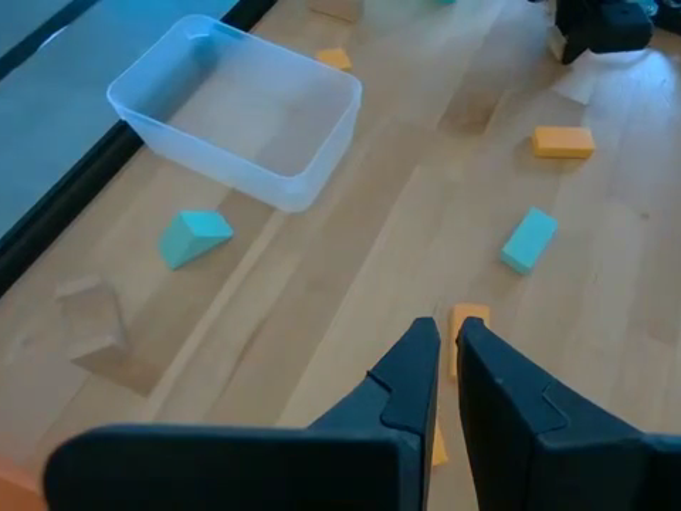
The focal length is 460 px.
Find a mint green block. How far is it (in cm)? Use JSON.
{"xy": [197, 229], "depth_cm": 38.3}
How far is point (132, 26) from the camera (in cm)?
166.8
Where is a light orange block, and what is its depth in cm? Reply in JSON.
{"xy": [558, 141], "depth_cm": 48.5}
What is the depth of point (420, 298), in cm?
39.9
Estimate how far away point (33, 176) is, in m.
1.32
